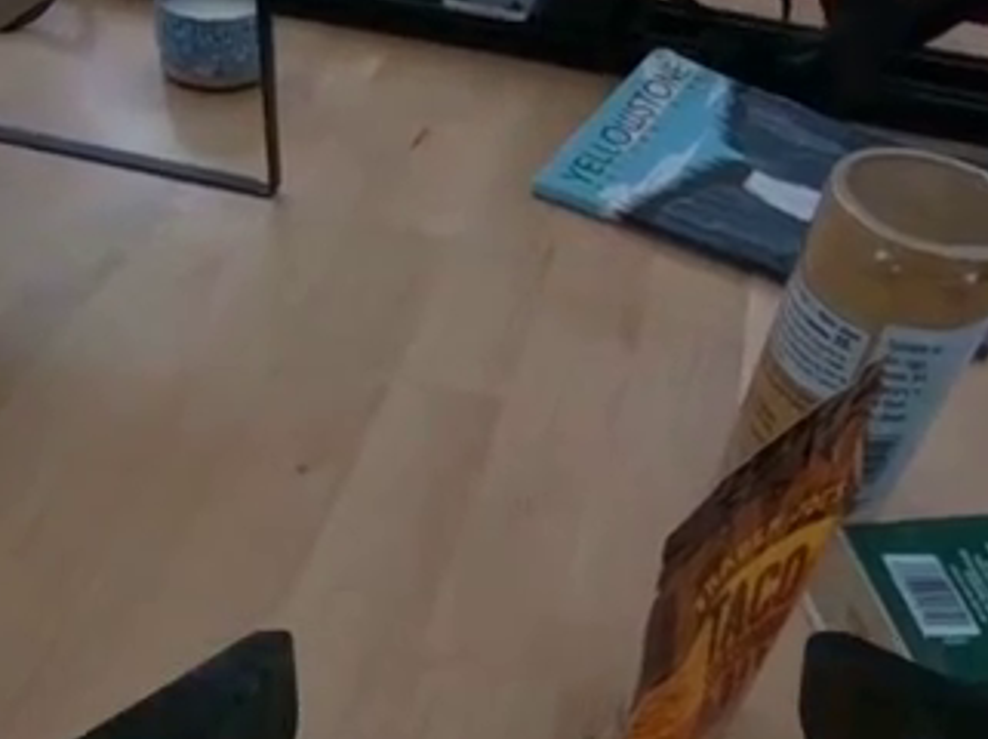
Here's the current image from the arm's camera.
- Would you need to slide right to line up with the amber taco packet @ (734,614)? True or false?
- True
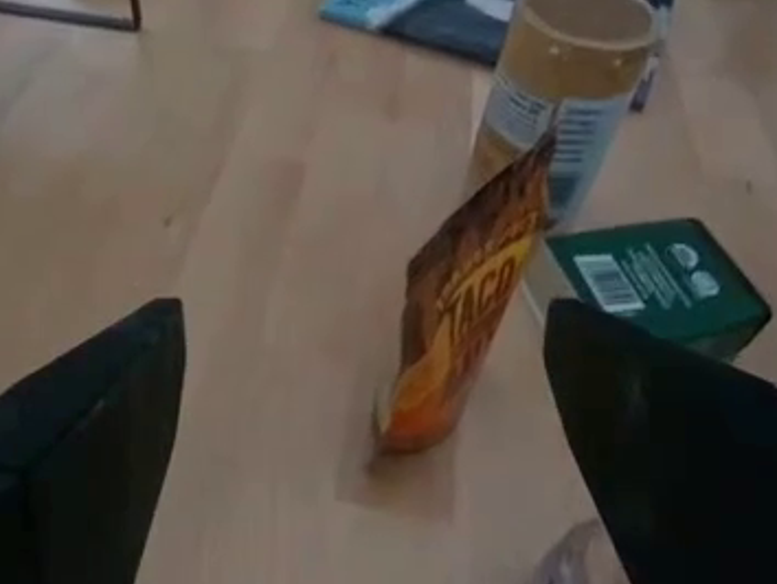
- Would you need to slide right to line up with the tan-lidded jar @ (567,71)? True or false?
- True
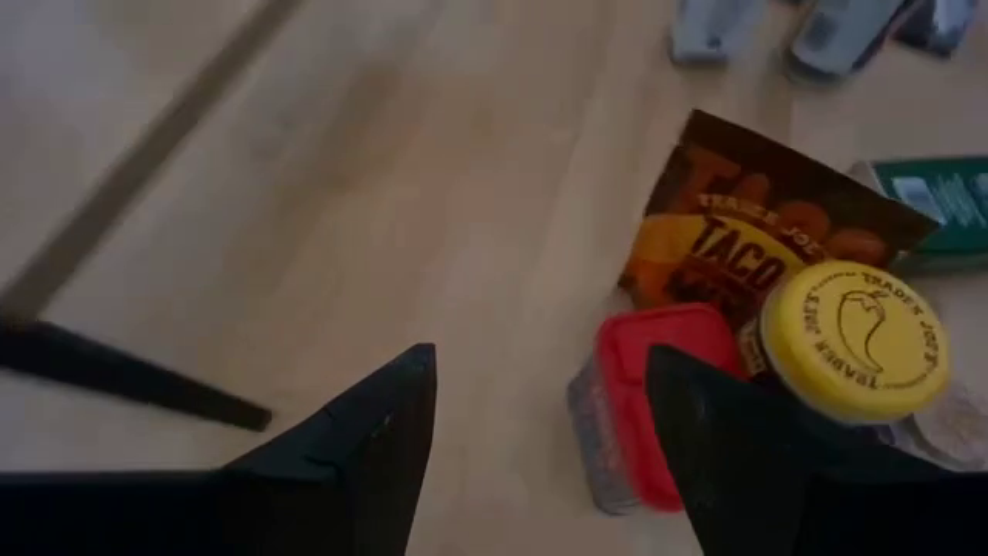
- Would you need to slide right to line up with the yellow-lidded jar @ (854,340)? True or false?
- True
